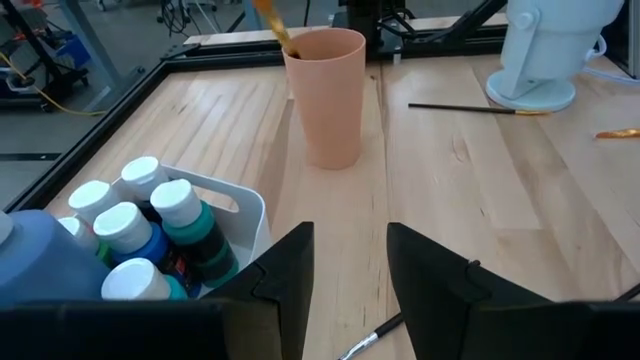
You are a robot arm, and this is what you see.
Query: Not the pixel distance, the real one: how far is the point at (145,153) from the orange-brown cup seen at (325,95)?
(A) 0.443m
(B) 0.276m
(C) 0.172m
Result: (B)
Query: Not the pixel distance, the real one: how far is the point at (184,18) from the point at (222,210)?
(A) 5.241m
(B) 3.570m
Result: (B)
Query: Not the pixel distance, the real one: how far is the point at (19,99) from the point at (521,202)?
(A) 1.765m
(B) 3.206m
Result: (B)
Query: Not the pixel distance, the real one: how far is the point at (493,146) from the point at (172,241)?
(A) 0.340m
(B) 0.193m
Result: (A)
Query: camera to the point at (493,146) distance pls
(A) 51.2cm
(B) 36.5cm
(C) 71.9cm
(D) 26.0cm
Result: (B)
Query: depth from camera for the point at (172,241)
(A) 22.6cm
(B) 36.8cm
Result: (A)
